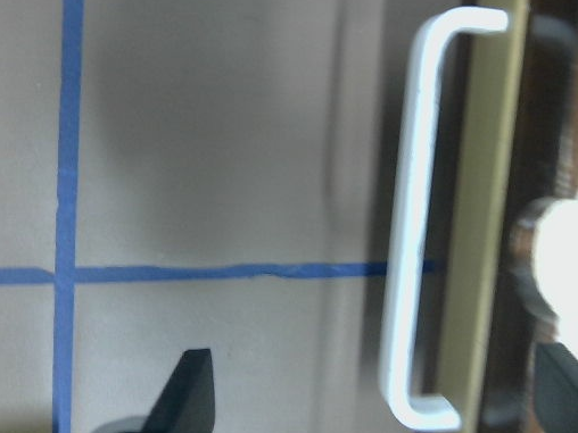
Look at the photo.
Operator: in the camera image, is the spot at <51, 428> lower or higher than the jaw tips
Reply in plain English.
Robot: In the camera image, the spot at <51, 428> appears lower than the jaw tips.
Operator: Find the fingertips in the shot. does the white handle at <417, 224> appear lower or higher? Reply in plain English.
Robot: In the shot, the white handle at <417, 224> appears higher than the fingertips.
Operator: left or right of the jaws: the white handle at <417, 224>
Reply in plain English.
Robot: Relative to the gripper, the white handle at <417, 224> is on the right.
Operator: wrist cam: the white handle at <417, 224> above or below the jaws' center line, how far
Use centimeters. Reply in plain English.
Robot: To line the gripper up with the white handle at <417, 224> in its own frame, it must move 3.1 centimetres up.
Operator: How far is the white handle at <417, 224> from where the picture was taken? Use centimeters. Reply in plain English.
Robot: The distance between the lens and the white handle at <417, 224> is 20.3 centimetres.
